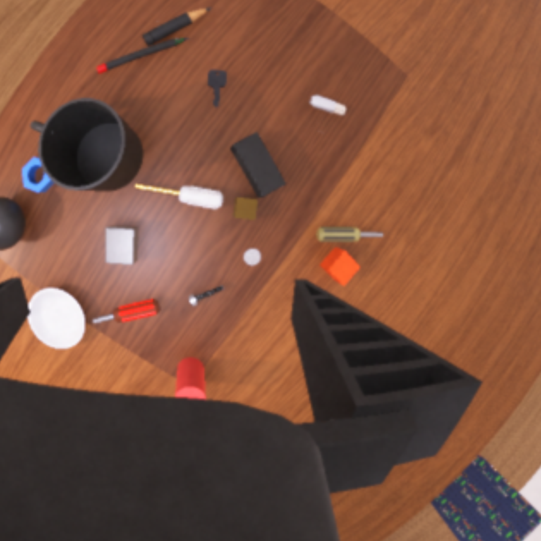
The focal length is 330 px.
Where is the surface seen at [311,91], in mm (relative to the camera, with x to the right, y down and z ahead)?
(59, -229, 387)

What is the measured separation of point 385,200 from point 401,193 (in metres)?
0.029

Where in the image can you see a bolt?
(205, 294)

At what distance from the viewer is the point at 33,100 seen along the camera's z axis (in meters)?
0.308

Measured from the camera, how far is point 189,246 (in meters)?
0.397

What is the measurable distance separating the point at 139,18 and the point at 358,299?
0.485 m

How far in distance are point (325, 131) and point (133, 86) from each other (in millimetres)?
250

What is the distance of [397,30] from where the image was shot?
1.286ft

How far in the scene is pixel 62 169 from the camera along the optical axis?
11.37 inches

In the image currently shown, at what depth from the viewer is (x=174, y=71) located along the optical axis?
34.5 centimetres

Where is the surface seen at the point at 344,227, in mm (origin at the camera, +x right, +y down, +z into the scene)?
(96, -55, 424)

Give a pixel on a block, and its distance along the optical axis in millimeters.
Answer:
(121, 244), 349 millimeters

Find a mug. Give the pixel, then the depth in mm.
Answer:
[88,146], 338 mm

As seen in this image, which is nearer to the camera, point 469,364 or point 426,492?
point 469,364

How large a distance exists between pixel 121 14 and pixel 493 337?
2.709 feet

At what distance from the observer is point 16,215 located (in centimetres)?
30.1

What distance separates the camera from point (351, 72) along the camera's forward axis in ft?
1.286

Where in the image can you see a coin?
[251,256]

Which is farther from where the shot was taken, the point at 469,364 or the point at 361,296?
the point at 469,364

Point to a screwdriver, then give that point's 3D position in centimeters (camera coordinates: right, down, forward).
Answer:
(191, 194), at (-8.9, -8.6, 36.5)

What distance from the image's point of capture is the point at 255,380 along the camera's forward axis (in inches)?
18.01
